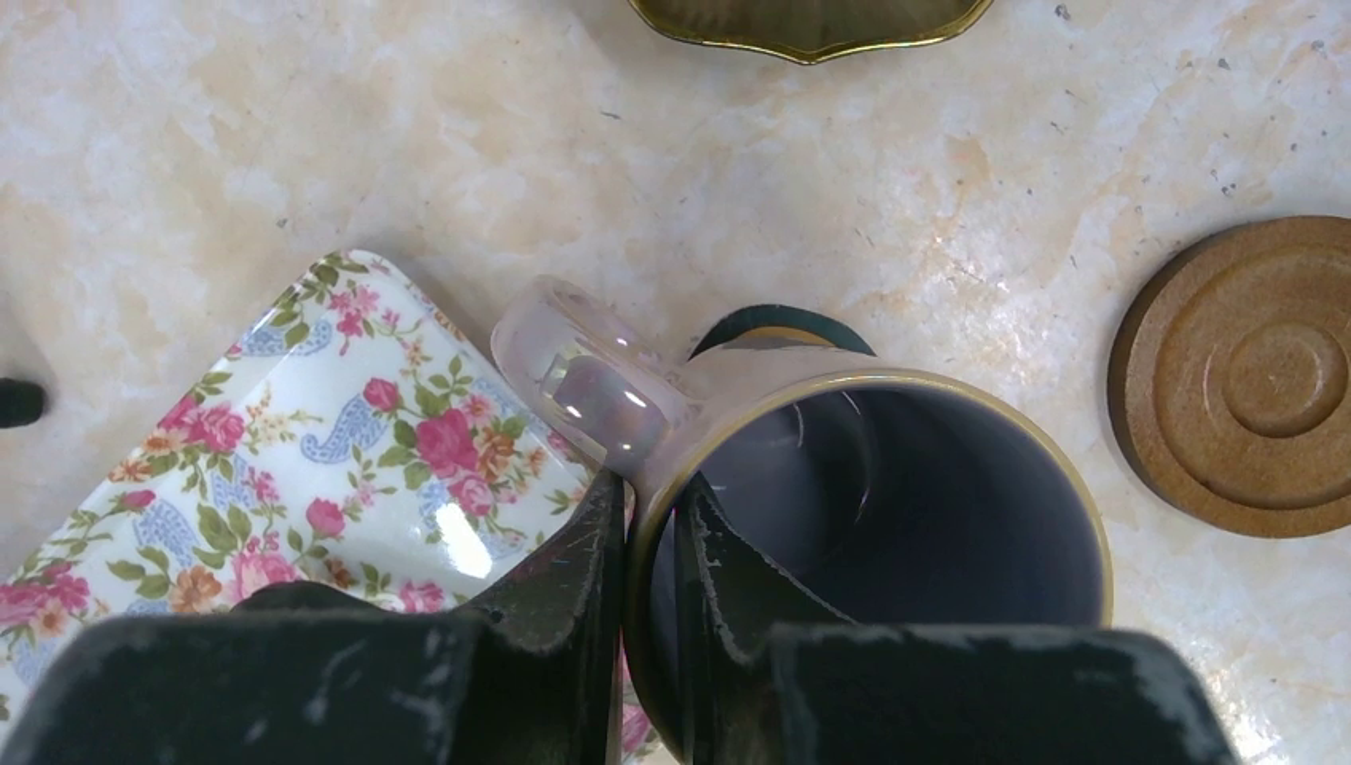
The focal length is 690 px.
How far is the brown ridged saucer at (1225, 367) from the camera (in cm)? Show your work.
Physical size ≈ 10.3 cm
Edge pixels: (1229, 230), (1229, 529)
Size in the image = 529 - 230 = 299 px
Distance = focal length × physical size / size in the image = 690 × 10.3 / 299 = 23.8 cm
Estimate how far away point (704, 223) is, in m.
0.25
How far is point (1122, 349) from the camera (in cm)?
23.7
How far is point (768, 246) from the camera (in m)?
0.25
